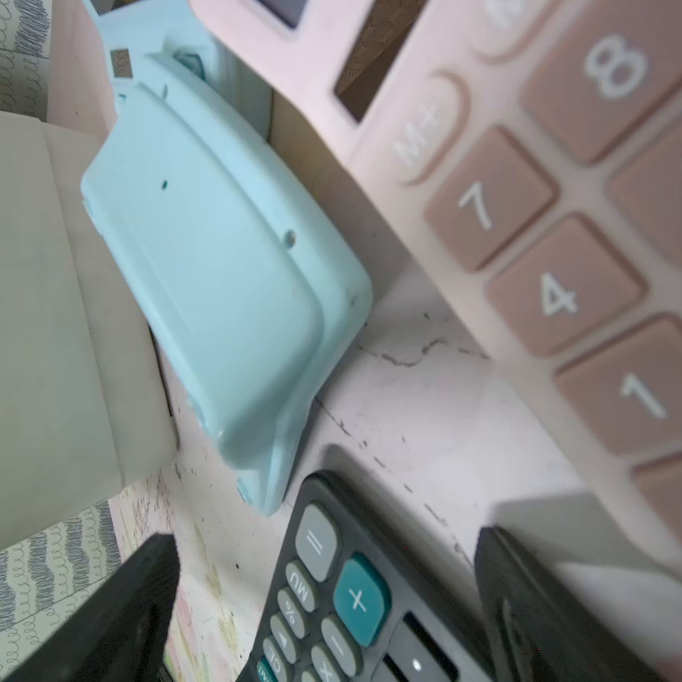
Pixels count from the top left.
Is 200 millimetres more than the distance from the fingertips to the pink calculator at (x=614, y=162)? Yes
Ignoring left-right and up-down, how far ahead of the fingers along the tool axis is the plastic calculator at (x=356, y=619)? Approximately 0.2 inches.
